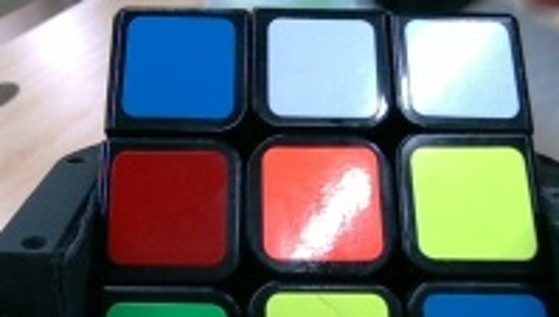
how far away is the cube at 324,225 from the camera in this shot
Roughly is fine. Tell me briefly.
It's roughly 0.08m from the lens.
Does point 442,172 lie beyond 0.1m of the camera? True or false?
false
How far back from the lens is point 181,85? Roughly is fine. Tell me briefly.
Depth: 0.09m.
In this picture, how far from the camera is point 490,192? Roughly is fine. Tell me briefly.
Its depth is about 0.09m.
